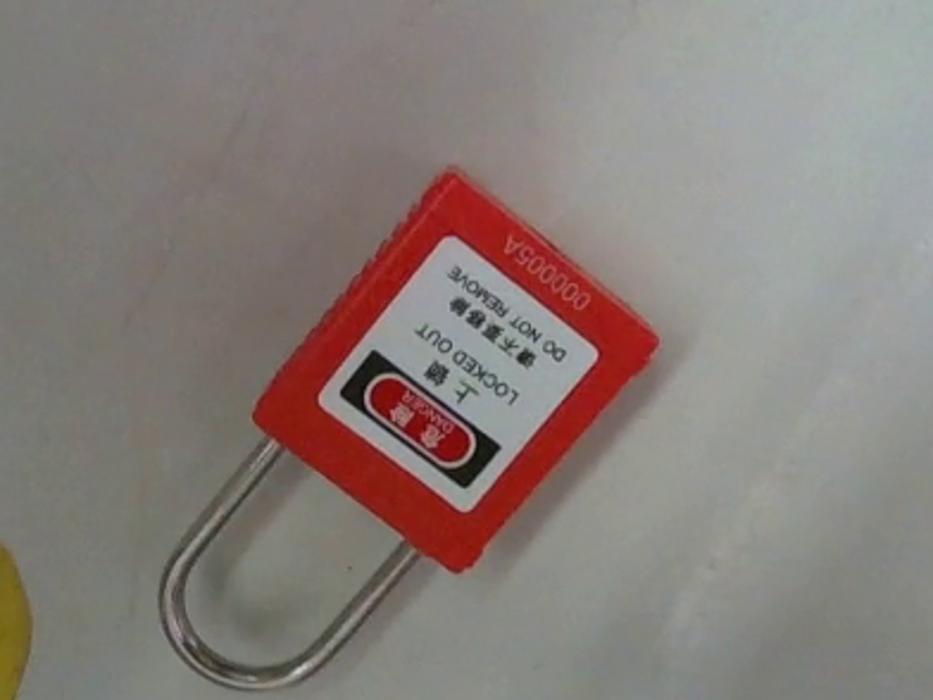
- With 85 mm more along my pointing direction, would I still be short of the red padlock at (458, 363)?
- no
